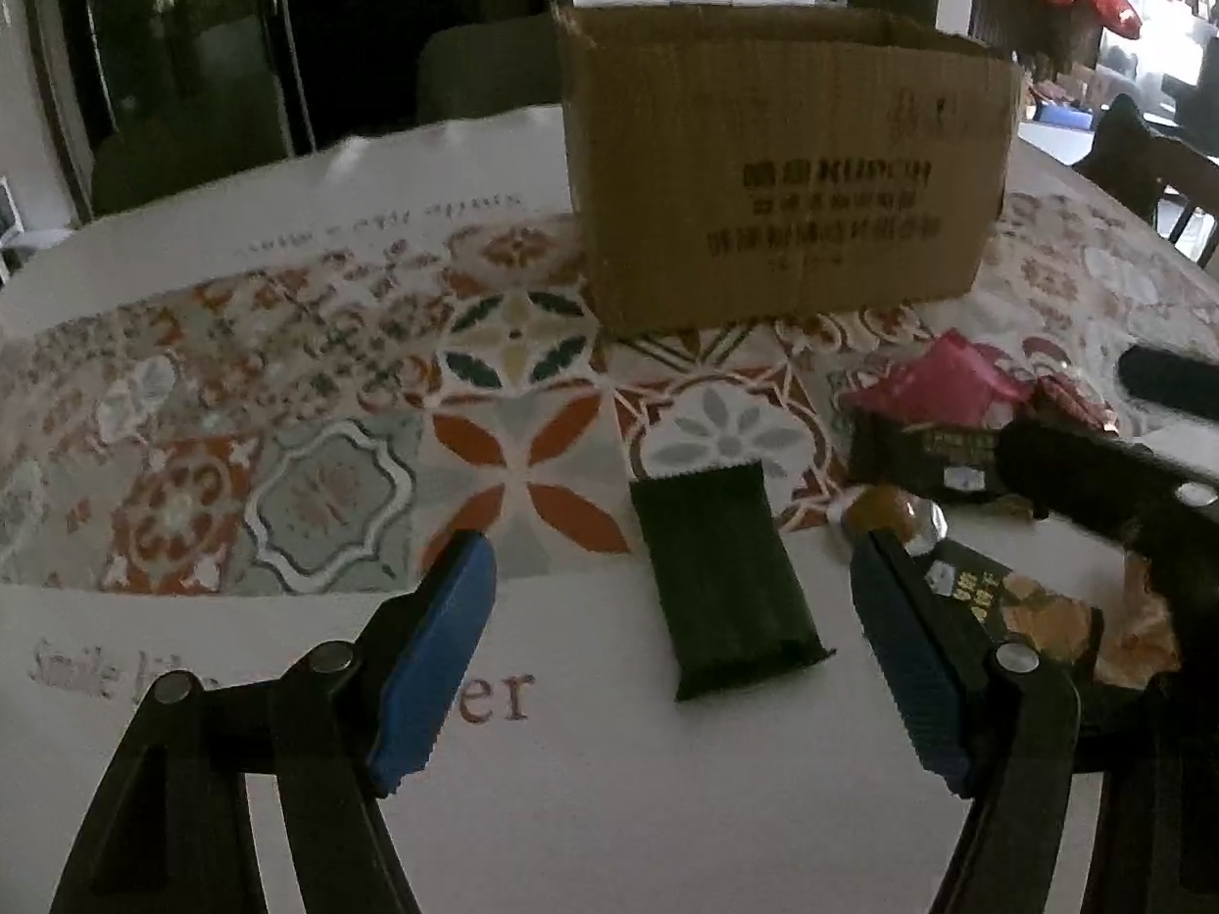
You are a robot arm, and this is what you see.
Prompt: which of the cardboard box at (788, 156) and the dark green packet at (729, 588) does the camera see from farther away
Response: the cardboard box

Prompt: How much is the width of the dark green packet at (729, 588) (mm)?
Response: 48 mm

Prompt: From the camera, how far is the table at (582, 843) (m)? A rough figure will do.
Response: 0.14 m

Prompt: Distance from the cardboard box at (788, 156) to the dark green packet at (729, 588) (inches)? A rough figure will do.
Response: 7 in

